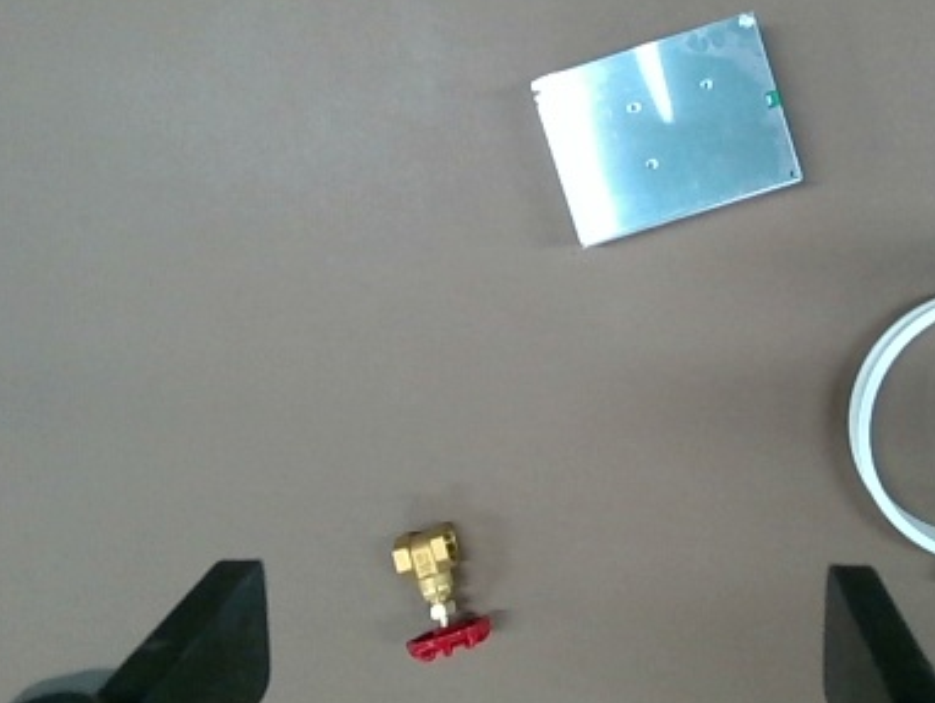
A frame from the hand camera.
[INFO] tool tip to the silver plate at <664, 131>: 0.39 meters
